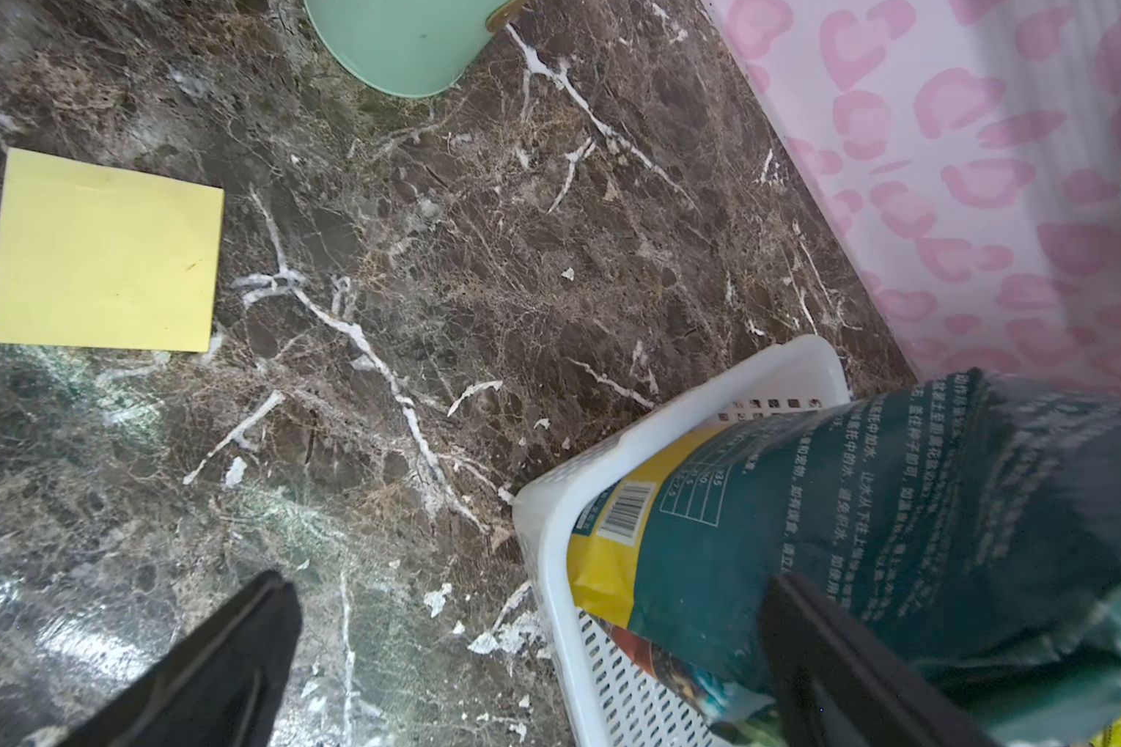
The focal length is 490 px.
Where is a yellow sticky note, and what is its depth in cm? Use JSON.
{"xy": [107, 238], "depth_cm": 21.7}
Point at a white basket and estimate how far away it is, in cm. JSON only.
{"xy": [630, 718], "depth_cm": 35.7}
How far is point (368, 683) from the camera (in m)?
0.27
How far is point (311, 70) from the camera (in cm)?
27.6
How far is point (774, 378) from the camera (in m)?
0.31
